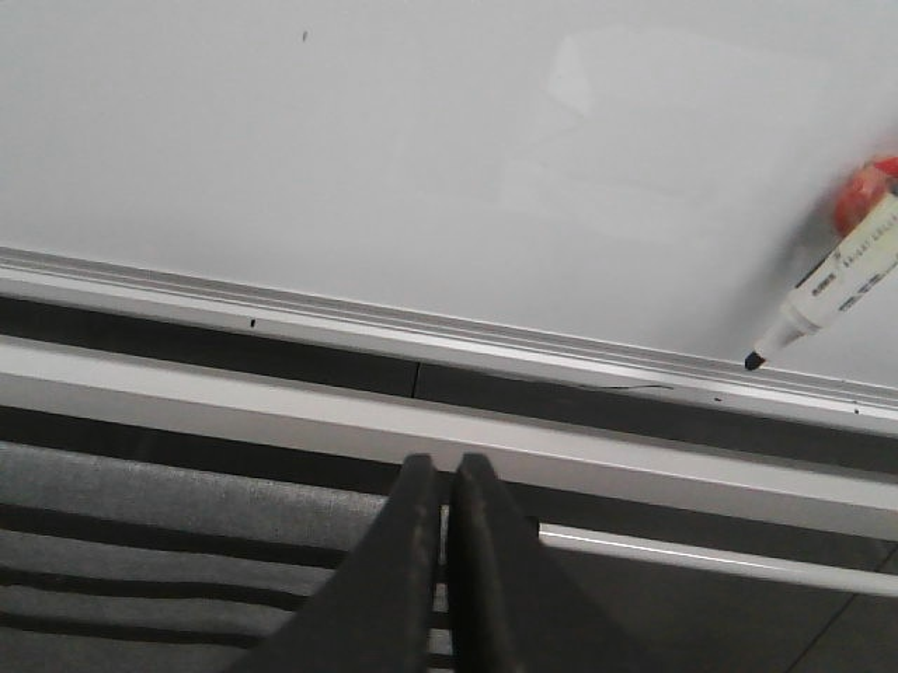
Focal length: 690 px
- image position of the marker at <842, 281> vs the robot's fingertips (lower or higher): higher
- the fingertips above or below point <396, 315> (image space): below
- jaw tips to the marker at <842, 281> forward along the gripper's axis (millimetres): 85
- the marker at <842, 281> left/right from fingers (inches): 4 right
